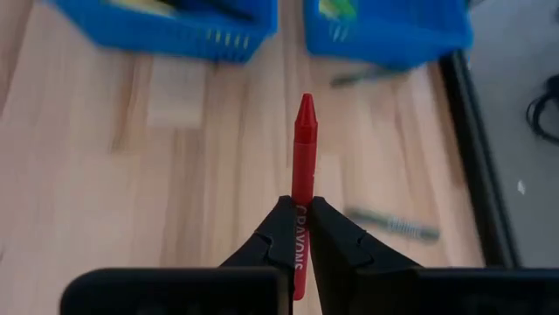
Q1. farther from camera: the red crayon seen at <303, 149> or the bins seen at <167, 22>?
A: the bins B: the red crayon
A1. A

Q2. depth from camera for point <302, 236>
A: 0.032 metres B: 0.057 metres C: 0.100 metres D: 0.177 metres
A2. C

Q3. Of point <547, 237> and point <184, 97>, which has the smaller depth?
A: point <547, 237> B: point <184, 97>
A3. B

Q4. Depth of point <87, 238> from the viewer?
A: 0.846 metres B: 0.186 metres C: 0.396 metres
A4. B

